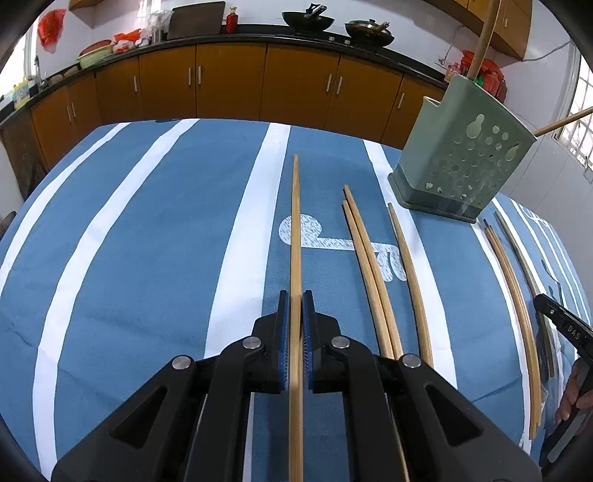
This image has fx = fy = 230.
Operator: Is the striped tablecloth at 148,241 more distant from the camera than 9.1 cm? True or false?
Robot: True.
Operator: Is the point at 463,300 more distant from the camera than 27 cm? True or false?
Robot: False.
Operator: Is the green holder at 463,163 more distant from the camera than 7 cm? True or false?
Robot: True.
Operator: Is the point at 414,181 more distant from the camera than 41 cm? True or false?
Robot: False.
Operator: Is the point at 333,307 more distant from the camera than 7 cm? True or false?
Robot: True.
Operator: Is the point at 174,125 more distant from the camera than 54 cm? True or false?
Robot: False.
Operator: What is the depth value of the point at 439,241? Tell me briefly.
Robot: About 19.3 cm.
